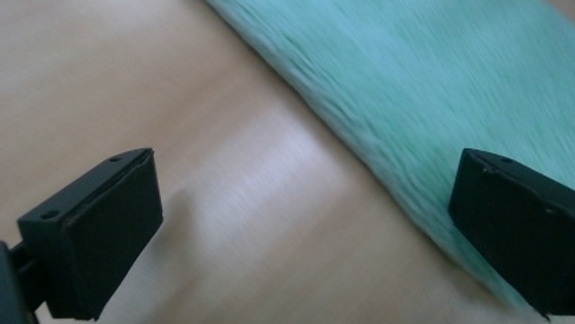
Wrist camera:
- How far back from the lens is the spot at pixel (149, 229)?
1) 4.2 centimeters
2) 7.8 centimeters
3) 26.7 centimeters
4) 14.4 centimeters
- 2)
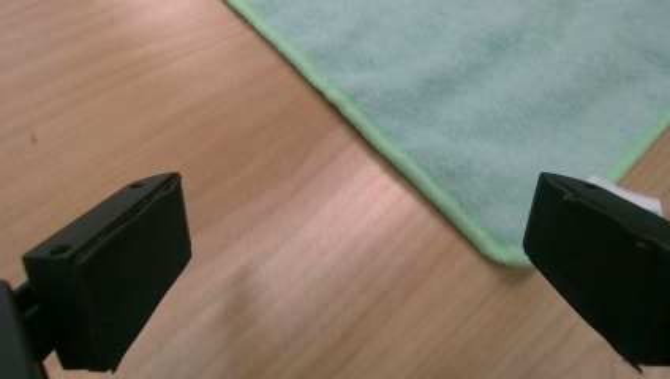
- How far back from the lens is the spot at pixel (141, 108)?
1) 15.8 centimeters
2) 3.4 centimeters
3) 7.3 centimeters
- 1)
